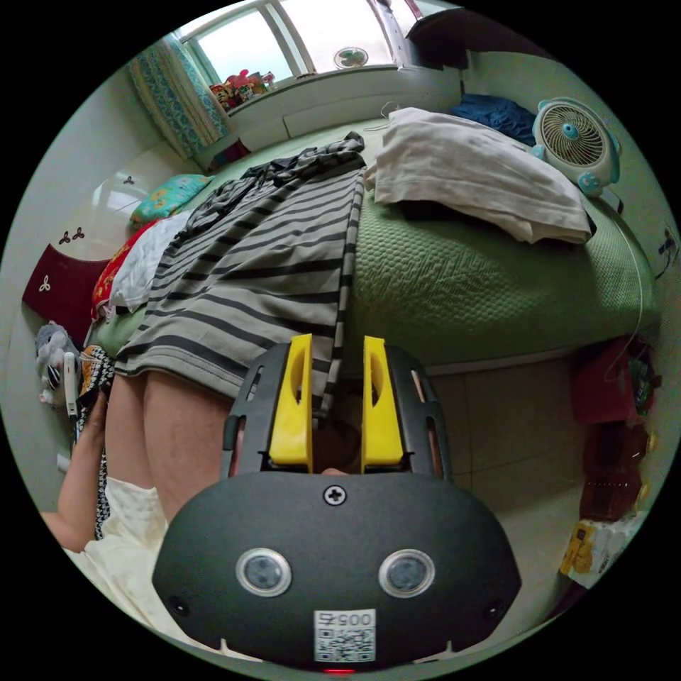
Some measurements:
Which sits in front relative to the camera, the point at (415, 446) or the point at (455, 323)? The point at (415, 446).
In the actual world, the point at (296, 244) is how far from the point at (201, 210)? Around 0.573m.
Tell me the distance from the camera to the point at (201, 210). Around 0.473m.
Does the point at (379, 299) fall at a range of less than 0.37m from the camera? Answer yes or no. Yes.
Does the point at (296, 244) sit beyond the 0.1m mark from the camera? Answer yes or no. Yes.
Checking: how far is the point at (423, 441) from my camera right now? Around 0.063m.
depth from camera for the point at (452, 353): Around 0.236m.
